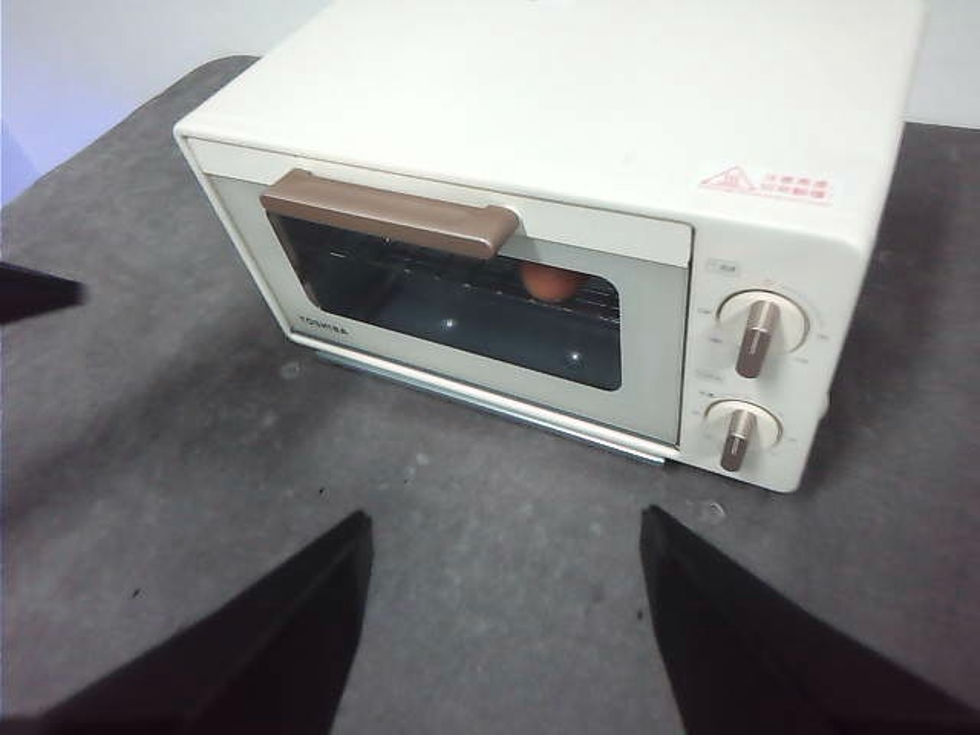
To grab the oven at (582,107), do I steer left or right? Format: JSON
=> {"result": "right"}
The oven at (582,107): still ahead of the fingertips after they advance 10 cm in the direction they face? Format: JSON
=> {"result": true}
